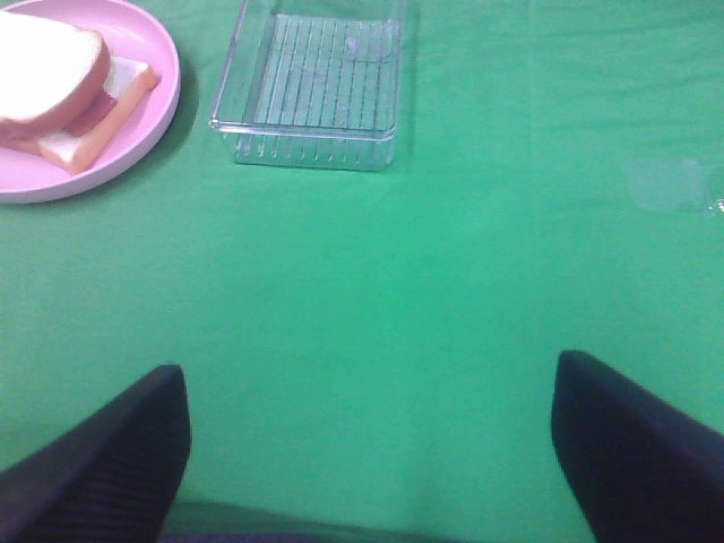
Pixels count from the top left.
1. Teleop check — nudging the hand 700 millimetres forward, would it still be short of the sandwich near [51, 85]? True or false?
False
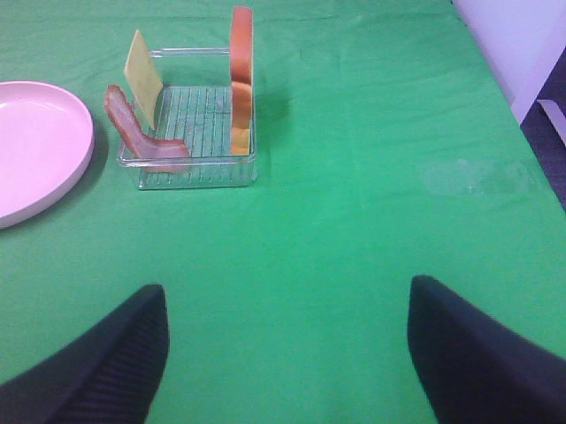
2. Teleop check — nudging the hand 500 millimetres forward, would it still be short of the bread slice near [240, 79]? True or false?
False
